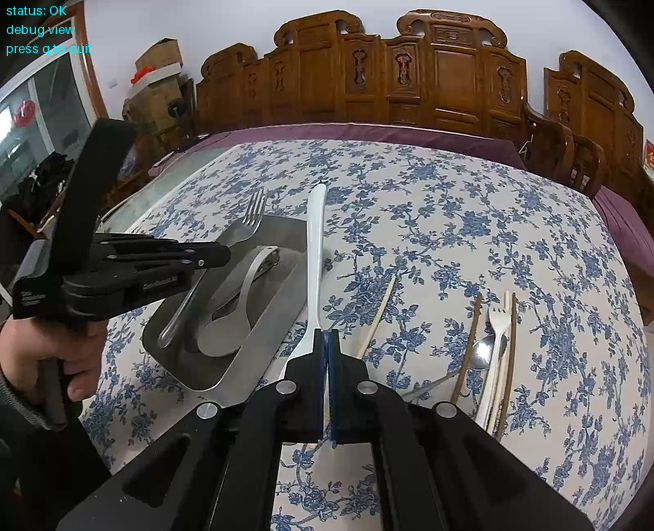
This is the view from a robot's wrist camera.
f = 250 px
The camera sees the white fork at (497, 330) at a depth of 191 millimetres.
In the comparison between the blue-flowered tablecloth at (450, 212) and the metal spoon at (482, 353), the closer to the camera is the metal spoon.
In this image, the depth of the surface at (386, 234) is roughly 326 millimetres.
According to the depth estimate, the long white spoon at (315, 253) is 146 millimetres from the camera.
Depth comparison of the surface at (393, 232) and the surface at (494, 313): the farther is the surface at (393, 232).
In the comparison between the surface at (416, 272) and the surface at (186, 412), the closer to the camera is the surface at (186, 412).
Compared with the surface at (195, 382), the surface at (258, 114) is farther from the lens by 1081 millimetres.
